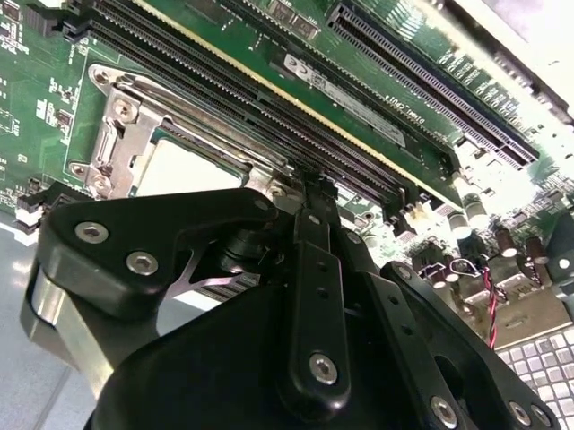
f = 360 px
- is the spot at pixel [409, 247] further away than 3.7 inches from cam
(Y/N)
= Y.
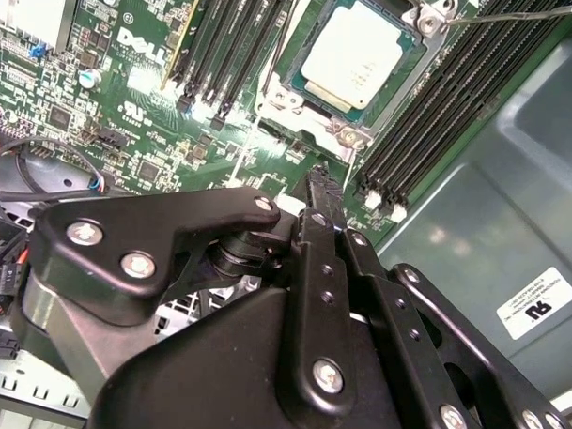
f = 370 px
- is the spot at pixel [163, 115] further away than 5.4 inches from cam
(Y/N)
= Y.
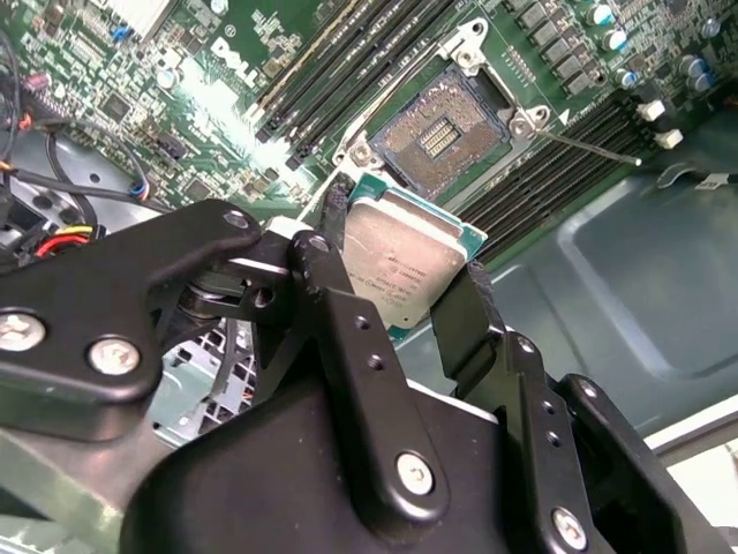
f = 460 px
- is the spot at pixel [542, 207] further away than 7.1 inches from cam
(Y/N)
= Y.
